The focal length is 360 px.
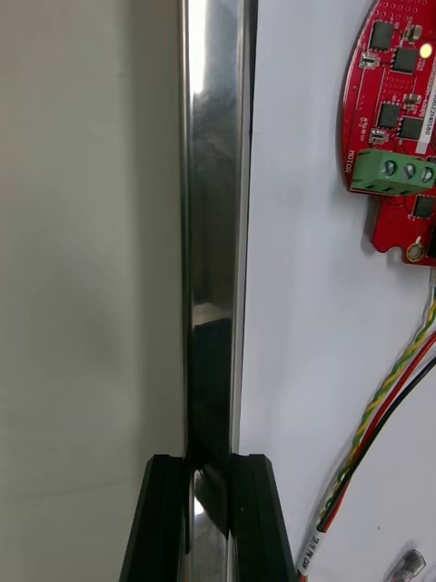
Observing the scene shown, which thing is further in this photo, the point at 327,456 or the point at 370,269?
the point at 327,456

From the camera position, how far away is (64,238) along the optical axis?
0.10m

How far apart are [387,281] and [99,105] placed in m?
0.11

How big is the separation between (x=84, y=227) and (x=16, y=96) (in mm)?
37

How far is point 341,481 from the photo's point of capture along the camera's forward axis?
0.16 metres

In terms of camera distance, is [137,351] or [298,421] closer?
[137,351]

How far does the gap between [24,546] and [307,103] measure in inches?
7.27

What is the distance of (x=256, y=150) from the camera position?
4.23 inches

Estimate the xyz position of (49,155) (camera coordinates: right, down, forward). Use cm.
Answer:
(-4.4, -3.7, 9.7)

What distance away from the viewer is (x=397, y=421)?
154 millimetres

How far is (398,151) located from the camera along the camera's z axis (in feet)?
0.38

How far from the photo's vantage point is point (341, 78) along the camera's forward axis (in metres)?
0.11

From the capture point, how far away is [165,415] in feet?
0.42

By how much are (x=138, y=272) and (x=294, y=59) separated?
7.7 centimetres

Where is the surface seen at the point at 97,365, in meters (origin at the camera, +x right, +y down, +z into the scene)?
(-0.037, 0.025, 0.118)

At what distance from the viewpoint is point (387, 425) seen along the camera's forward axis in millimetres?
153
